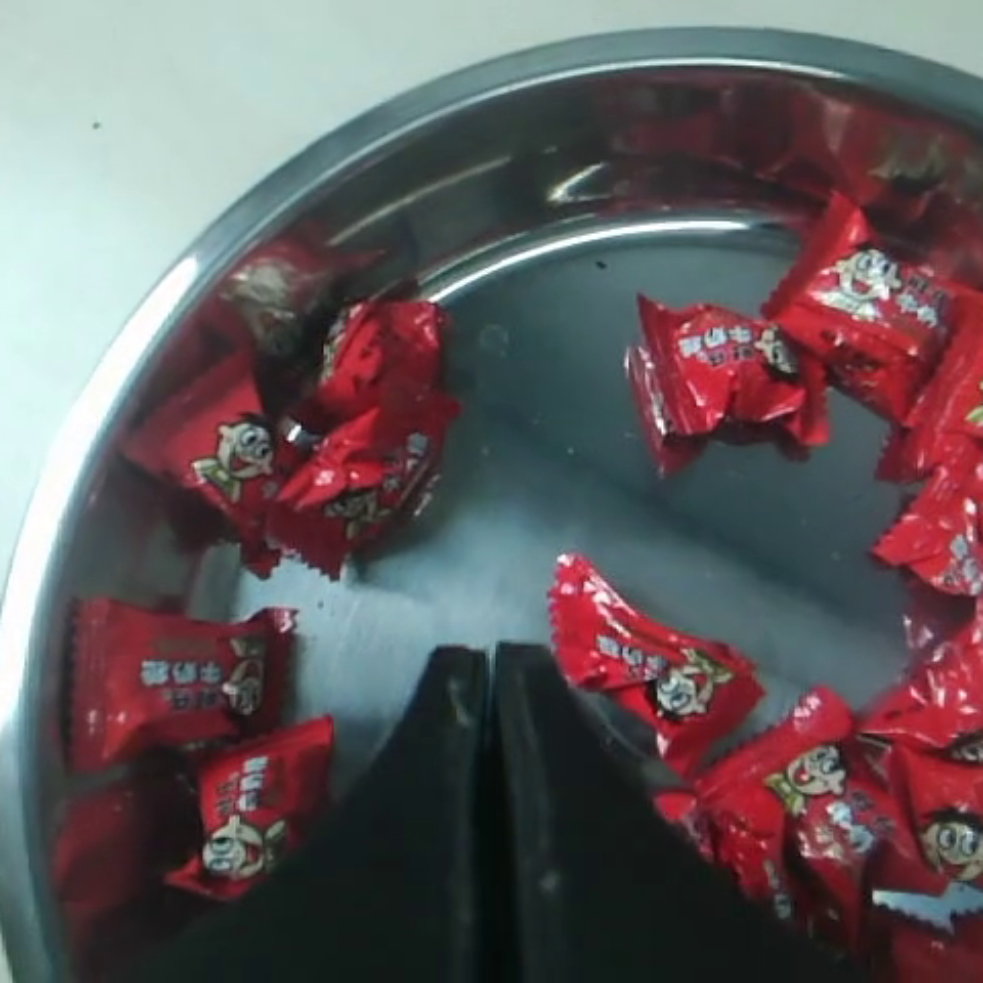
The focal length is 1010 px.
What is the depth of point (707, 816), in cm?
17.2
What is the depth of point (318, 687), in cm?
20.0
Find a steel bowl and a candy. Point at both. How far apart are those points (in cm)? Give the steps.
Steel bowl: pixel (539, 185), depth ≈ 20.8 cm
Candy: pixel (687, 685), depth ≈ 17.6 cm
Offset across the image ≈ 9.8 cm
Depth offset = 20.8 - 17.6 = 3.2 cm
Total distance = √(offset across the image² + depth offset²) = √(9.8² + 3.2²) = 10.3 cm
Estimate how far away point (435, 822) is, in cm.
7.9
